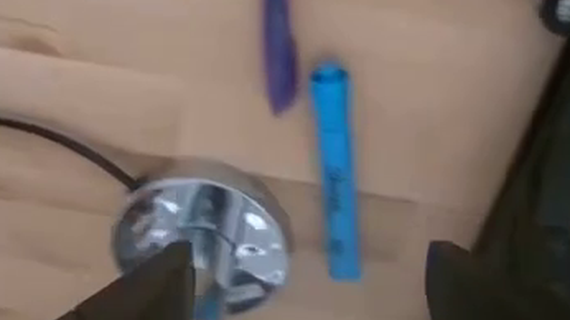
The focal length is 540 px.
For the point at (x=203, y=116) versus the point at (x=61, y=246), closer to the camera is the point at (x=203, y=116).
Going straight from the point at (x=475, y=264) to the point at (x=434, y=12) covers 16cm.
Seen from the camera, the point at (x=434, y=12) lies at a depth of 23cm.
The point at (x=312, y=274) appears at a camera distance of 31cm.
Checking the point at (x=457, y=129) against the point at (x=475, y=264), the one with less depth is the point at (x=475, y=264).
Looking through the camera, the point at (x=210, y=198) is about 27cm away.
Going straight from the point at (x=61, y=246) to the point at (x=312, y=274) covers 15cm.
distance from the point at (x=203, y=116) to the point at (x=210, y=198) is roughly 4cm
